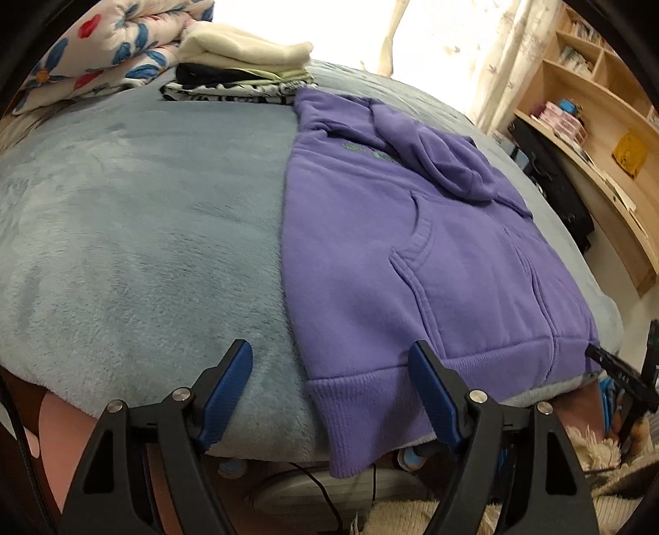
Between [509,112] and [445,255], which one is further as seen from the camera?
[509,112]

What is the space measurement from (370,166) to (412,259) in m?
0.165

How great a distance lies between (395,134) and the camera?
0.315 metres

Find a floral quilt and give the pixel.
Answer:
(103, 49)

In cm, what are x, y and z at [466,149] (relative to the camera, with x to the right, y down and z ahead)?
(25.7, -24.3, 37.9)

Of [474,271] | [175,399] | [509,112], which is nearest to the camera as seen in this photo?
[175,399]

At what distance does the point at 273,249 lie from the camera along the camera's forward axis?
0.160m

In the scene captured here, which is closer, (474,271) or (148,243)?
(148,243)

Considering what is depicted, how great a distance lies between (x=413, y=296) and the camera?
13.6 cm

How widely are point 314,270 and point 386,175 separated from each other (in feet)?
0.591

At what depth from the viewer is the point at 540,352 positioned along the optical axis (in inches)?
5.57

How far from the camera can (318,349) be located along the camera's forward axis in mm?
111

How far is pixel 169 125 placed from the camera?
0.251m

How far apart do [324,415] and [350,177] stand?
208 millimetres

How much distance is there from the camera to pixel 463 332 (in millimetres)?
129

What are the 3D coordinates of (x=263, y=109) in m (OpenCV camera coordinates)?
(-0.111, -0.289, 0.353)

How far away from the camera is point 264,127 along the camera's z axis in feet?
0.971

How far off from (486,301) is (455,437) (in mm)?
119
